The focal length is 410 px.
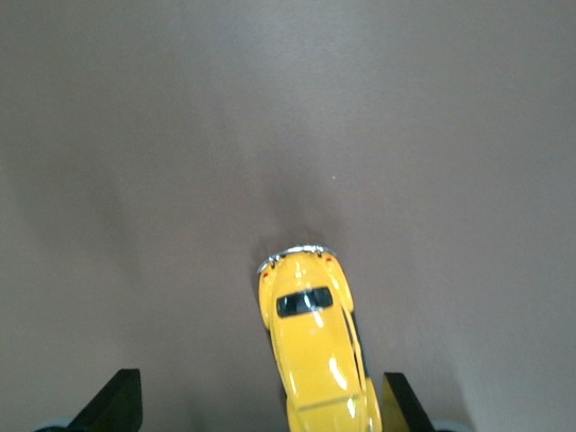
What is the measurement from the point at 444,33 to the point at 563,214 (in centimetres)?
11.6

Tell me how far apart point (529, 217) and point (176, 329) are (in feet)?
0.659

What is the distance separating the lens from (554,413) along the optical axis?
220mm

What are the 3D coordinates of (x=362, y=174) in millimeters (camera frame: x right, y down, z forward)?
(40, -22, 220)

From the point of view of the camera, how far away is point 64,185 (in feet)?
0.734

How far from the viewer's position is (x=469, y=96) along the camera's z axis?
0.217 m

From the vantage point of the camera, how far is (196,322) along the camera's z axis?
22.4cm

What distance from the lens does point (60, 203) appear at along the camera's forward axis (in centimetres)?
22.4

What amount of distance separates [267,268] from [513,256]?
133 mm

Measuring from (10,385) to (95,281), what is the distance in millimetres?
78

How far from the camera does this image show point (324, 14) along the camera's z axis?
218 mm

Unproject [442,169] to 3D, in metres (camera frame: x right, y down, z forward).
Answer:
(0.082, -0.025, 0.218)

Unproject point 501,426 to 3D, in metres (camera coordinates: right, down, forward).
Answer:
(0.119, 0.117, 0.221)

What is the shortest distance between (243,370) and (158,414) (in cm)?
5.4

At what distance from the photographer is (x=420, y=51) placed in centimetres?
21.7

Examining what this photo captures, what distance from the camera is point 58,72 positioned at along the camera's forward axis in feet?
0.729

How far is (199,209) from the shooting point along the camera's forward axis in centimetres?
22.2

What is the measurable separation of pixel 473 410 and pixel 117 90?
261mm
